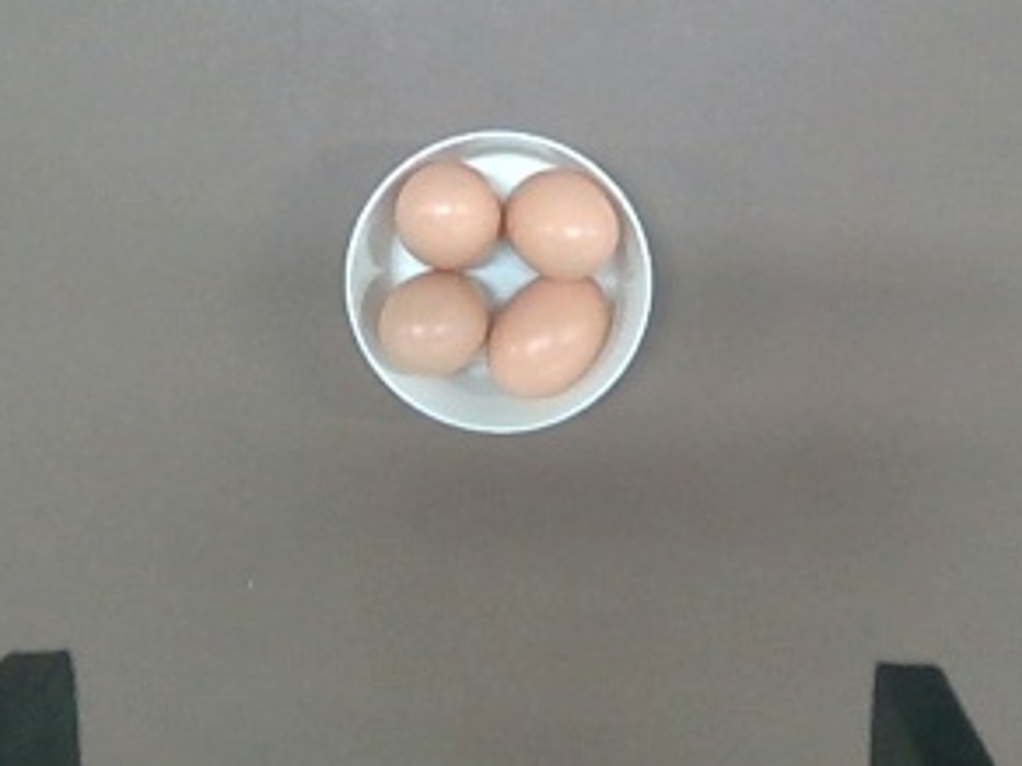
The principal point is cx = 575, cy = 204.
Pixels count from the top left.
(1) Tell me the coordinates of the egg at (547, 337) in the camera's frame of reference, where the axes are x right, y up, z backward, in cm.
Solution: (-1.1, -5.2, -52.8)
